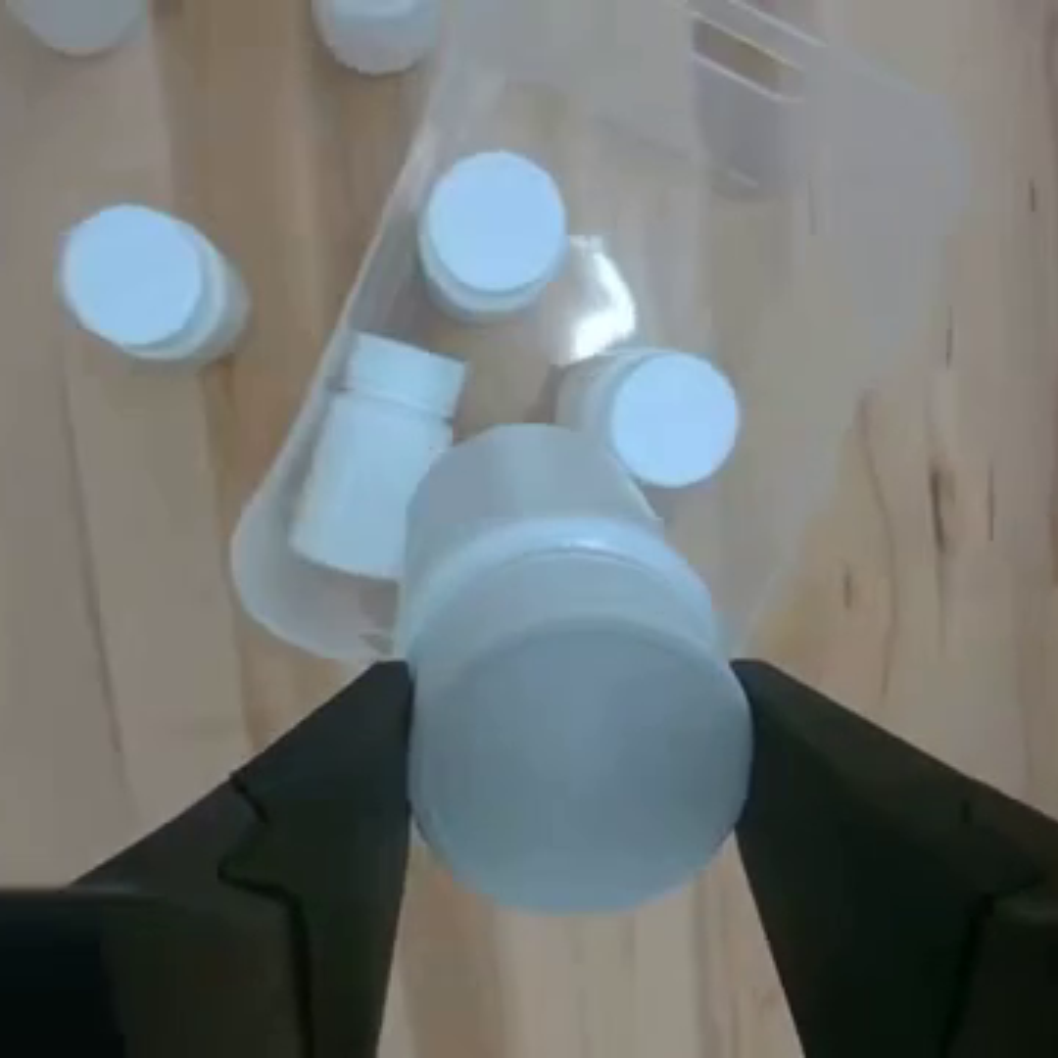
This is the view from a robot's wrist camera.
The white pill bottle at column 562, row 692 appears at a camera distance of 9.4 cm.
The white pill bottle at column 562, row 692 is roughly 3.1 cm across.
